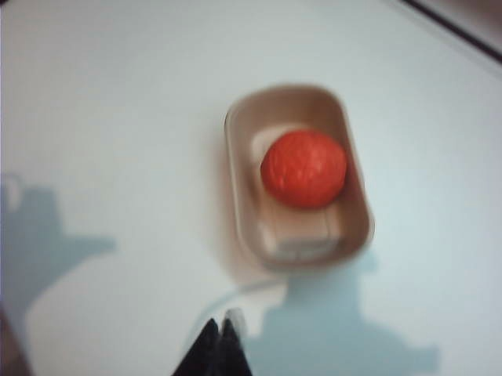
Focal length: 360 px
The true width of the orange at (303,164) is 7 centimeters.
